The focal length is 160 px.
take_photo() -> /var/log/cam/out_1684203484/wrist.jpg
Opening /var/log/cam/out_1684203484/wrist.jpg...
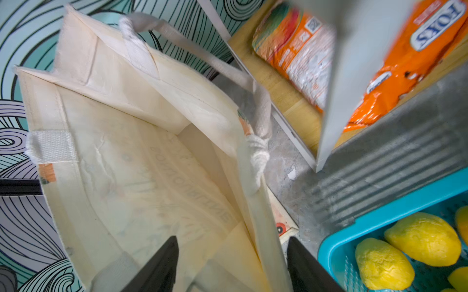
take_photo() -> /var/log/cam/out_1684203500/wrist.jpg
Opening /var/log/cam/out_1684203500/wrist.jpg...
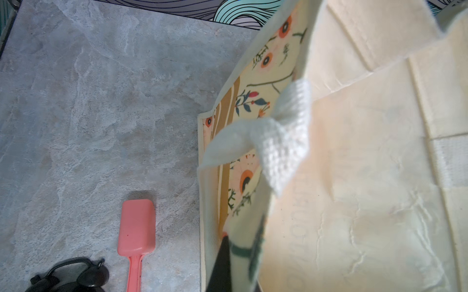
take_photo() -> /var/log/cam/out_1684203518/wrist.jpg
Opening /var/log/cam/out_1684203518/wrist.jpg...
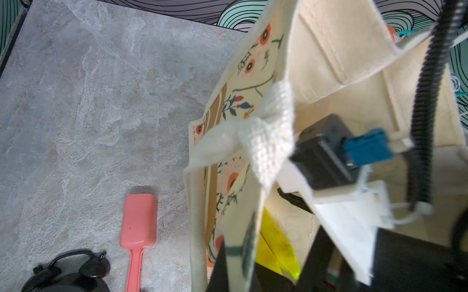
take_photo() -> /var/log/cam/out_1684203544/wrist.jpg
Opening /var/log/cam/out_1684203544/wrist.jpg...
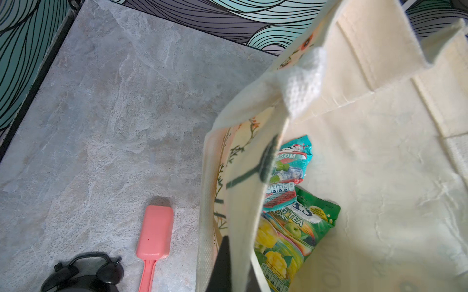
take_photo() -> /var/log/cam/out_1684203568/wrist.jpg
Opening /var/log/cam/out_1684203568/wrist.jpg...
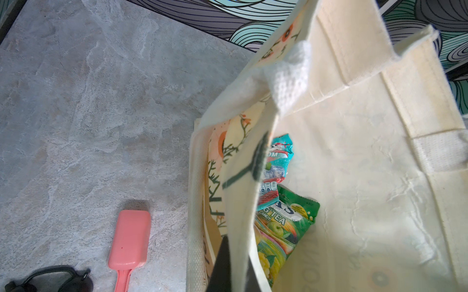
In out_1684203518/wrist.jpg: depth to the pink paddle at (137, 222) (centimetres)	25.4
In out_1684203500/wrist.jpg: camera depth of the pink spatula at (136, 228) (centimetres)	25.0
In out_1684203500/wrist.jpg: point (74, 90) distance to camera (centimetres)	31.6
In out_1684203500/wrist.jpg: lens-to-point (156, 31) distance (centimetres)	40.2
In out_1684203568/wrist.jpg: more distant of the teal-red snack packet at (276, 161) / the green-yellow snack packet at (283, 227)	teal-red snack packet
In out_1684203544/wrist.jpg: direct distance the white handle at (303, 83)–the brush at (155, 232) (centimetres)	29.1
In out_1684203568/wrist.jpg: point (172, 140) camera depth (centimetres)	33.5
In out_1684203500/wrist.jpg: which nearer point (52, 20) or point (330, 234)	point (330, 234)
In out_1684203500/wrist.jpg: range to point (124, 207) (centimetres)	25.8
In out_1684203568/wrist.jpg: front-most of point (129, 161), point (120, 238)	point (120, 238)
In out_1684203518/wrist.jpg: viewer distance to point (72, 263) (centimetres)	24.3
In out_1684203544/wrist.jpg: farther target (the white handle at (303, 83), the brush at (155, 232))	brush
